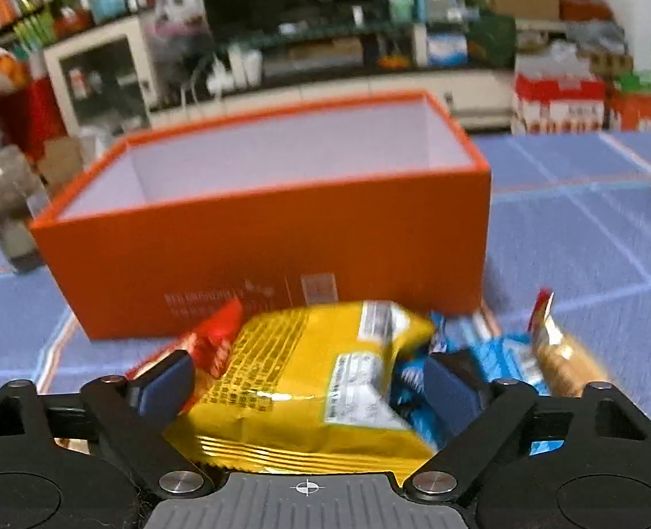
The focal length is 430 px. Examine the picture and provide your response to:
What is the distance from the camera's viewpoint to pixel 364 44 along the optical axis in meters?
1.431

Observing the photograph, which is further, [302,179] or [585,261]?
[302,179]

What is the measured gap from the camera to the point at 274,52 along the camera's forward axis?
1.449m

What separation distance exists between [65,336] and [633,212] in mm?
518

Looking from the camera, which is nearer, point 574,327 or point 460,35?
point 574,327

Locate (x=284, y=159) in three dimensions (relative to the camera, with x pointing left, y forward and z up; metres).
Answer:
(0.036, 0.374, 0.093)

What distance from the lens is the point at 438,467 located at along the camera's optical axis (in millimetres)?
61

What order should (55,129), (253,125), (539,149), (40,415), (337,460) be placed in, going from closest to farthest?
1. (40,415)
2. (337,460)
3. (253,125)
4. (539,149)
5. (55,129)

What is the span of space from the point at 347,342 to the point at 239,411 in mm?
47

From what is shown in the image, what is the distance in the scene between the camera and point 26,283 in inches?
14.62

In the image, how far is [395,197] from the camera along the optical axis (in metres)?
0.220

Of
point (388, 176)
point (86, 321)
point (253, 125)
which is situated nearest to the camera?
point (388, 176)

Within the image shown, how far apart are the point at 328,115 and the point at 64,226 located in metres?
0.231

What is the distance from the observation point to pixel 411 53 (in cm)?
141.4

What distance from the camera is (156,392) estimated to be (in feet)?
0.332

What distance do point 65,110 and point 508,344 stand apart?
6.247 feet

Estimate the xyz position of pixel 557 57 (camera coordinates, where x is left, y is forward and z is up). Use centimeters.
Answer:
(-84.2, 125.8, 73.9)

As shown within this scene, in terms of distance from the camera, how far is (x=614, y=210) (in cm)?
34.2

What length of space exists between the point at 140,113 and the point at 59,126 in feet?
1.259

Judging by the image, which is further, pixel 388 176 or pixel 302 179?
pixel 302 179

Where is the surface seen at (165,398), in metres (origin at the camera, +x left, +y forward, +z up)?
(0.042, 0.104, -0.035)

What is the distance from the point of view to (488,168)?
0.689 ft
